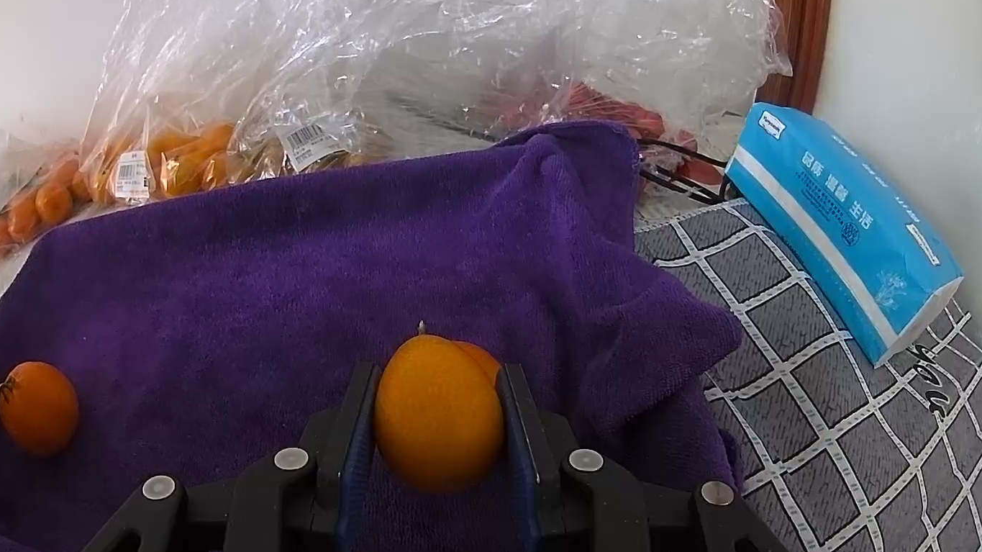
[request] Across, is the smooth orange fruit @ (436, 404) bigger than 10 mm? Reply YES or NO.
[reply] YES
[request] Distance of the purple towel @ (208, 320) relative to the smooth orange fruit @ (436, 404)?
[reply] 147 mm
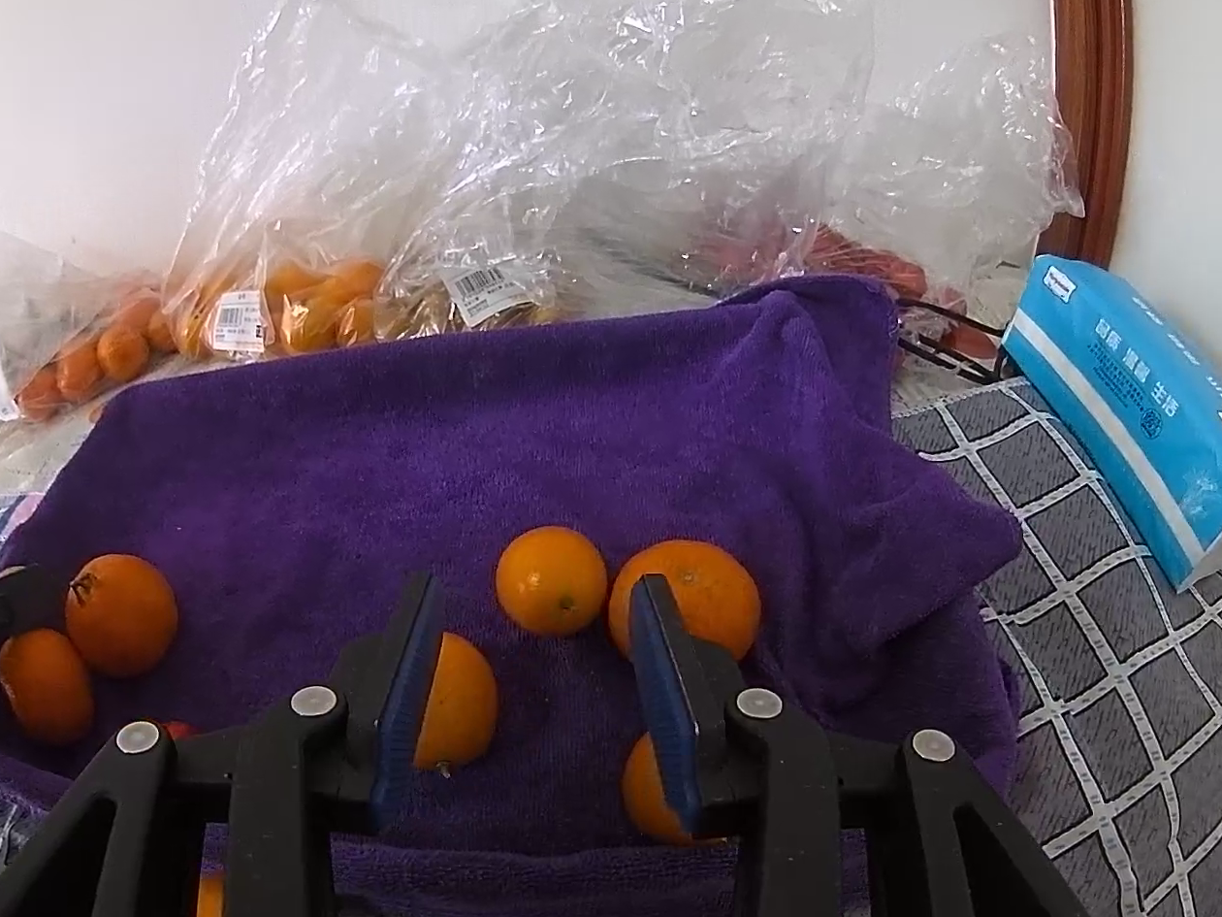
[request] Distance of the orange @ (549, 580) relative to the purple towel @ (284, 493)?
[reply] 136 mm
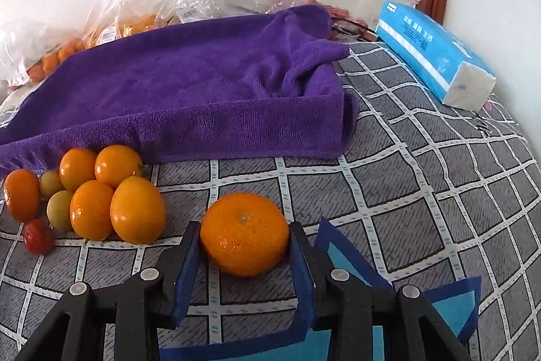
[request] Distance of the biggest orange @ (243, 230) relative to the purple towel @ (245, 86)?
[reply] 143 mm
